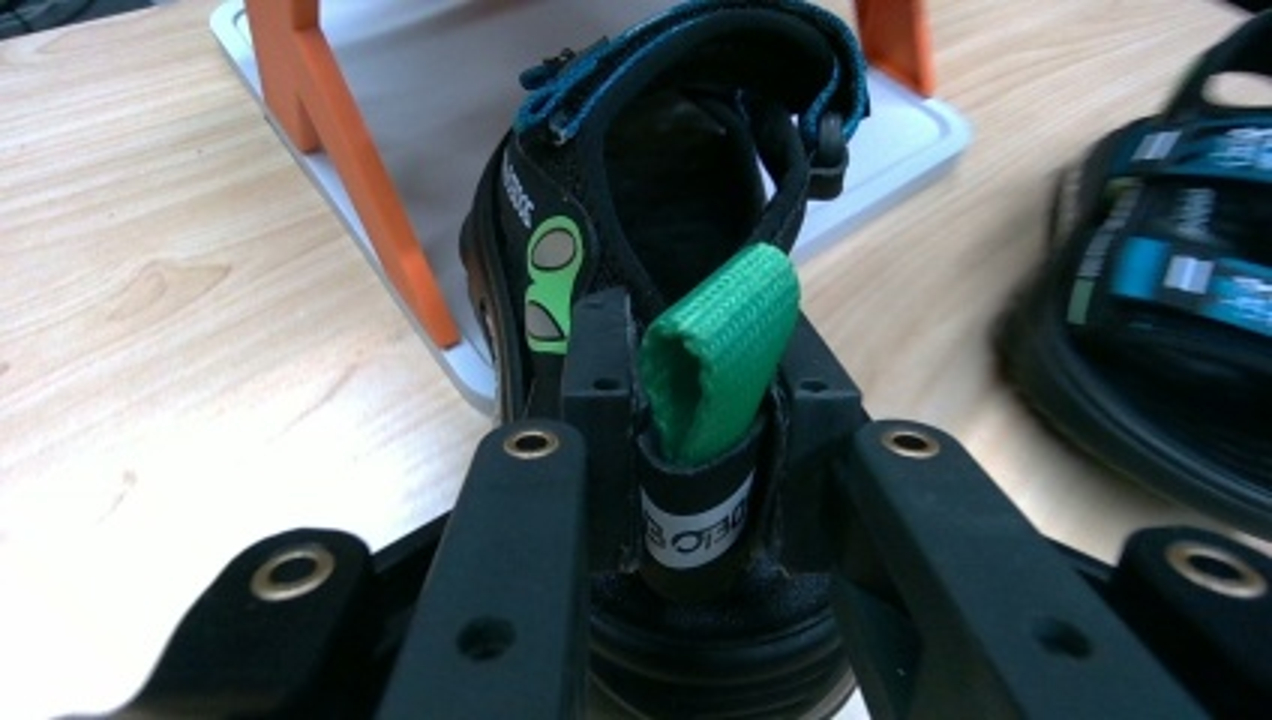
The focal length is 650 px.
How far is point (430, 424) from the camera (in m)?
0.20
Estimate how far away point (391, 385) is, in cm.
20.3
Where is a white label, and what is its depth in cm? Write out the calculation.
Pixel: (685, 538)
Opposite edges: (645, 534), (745, 519)
Size in pixels = sqrt((745 - 645)**2 + (534 - 519)**2) = 101 px
Real size ~ 1.4 cm
Depth = focal length * real size / size in pixels = 650 * 1.4 / 101 = 9.0 cm
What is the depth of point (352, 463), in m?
0.19
